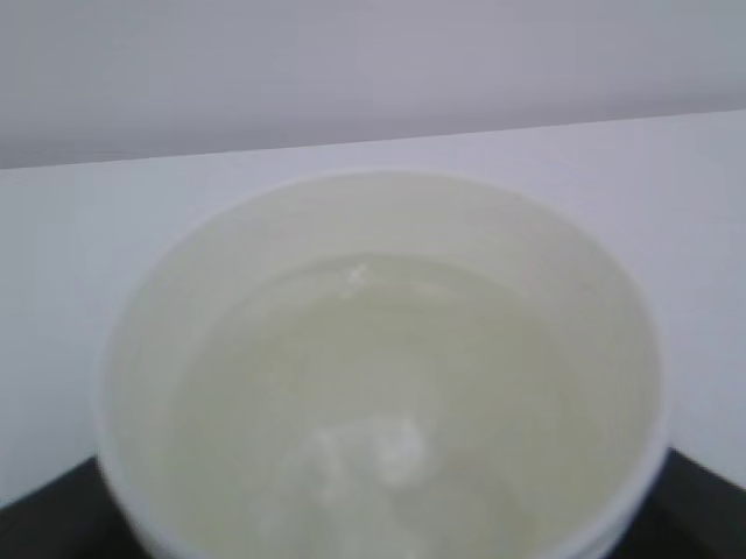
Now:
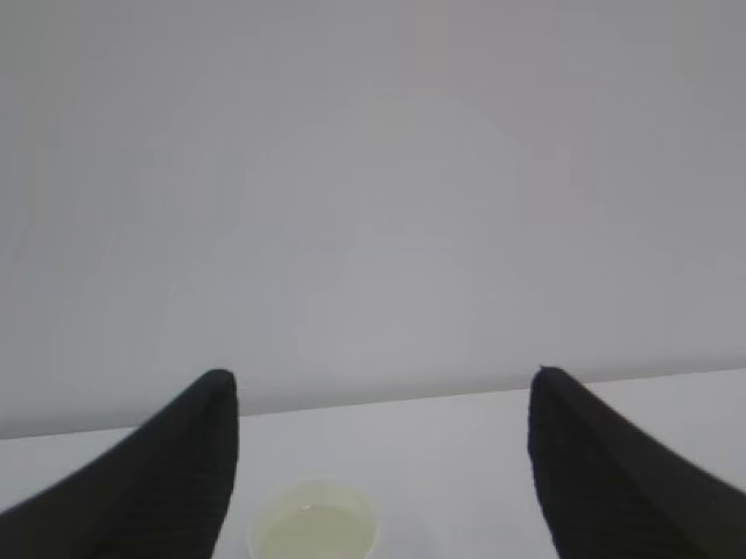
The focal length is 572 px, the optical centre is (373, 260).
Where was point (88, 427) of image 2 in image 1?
out of view
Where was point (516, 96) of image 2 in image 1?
out of view
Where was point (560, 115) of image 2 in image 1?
out of view
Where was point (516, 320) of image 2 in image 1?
out of view
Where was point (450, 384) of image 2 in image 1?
[577, 115]
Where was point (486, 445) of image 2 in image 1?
[681, 196]
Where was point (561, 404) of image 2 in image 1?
on the gripper
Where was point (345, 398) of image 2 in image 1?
[394, 139]
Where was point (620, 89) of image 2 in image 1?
out of view
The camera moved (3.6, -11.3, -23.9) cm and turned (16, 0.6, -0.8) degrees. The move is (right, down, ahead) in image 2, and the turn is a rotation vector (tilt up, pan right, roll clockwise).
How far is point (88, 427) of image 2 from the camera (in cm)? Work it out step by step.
In image 1: out of view, so can't triangulate
Depth by eye ≈ 52.6 cm
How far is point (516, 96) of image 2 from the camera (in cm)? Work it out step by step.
In image 1: out of view, so can't triangulate
Depth by eye ≈ 46.4 cm
